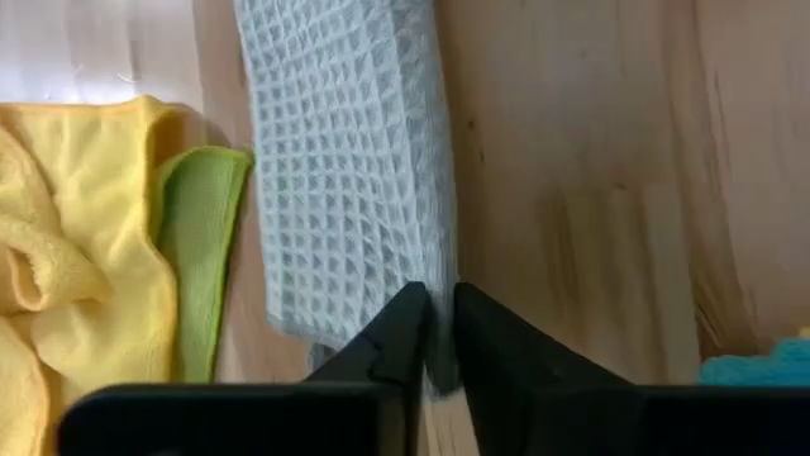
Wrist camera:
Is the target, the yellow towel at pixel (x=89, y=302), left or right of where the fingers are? left
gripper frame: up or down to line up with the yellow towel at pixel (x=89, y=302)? down
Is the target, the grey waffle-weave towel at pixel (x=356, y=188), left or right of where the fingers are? left
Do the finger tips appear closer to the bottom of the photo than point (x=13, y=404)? no
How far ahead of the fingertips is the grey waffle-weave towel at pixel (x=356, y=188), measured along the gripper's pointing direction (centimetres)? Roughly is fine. 4
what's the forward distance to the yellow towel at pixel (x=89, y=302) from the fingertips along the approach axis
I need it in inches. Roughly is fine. 3
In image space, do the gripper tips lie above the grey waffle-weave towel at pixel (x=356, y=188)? no
